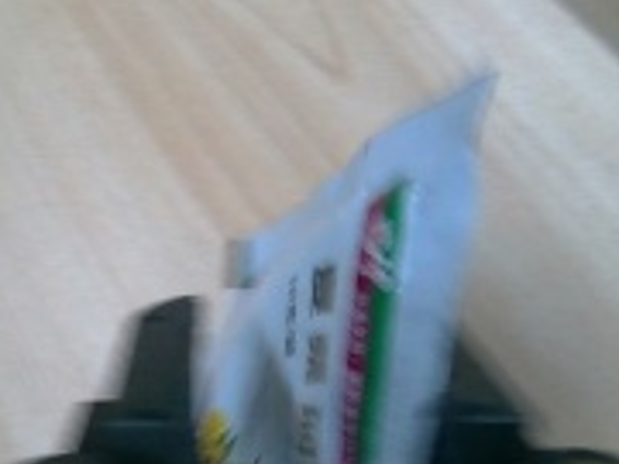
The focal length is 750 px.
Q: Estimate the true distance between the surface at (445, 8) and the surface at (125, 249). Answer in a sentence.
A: The segment joining the surface at (445, 8) and the surface at (125, 249) has a length of 8.9 cm.
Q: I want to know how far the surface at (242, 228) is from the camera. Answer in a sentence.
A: The camera sees the surface at (242, 228) at a depth of 16.2 cm.
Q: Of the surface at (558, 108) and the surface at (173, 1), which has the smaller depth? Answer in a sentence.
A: Comparing how far the surface at (558, 108) and the surface at (173, 1) are from the camera, the nearer is the surface at (558, 108).
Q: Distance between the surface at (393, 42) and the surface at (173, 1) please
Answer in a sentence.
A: Measured in 3D, the distance from the surface at (393, 42) to the surface at (173, 1) is 5.6 cm.
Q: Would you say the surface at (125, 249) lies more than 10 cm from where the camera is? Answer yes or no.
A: yes
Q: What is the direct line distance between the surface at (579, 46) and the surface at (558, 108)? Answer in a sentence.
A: The straight-line distance between the surface at (579, 46) and the surface at (558, 108) is 1.5 cm.
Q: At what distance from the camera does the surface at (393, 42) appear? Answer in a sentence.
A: Seen from the camera, the surface at (393, 42) lies at a depth of 17.4 cm.
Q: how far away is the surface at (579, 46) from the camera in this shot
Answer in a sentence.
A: The surface at (579, 46) has a depth from the camera of 16.7 cm.
